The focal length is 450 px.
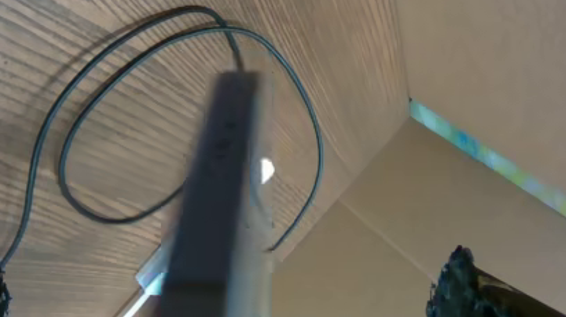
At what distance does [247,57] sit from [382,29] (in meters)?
0.246

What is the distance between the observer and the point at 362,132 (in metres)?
0.772

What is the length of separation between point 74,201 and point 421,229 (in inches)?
24.75

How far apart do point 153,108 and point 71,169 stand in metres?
0.083

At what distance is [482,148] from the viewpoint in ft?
2.665

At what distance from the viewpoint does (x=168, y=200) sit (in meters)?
0.474

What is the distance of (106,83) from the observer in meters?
0.319

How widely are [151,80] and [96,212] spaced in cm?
13.9

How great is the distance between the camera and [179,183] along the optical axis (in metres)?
0.471

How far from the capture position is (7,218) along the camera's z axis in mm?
328

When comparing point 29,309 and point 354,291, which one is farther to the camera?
point 354,291

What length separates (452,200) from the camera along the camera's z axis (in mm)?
833

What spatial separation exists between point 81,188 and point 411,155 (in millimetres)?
652

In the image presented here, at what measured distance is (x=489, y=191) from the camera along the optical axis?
2.695ft

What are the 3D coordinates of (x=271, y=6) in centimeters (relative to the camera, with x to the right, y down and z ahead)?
(-1.1, -13.9, 40.3)

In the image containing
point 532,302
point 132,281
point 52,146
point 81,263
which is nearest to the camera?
point 532,302

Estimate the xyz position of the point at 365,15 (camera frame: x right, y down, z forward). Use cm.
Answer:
(9.7, -17.0, 54.0)

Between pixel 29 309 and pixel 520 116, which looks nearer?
pixel 29 309

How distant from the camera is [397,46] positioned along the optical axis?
25.93 inches

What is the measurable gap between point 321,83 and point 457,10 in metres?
0.169

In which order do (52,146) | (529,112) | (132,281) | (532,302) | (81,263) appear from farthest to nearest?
(529,112) > (132,281) > (81,263) > (52,146) > (532,302)

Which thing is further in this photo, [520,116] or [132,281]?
[520,116]

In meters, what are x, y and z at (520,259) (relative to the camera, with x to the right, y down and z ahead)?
(0.375, 0.159, 0.778)
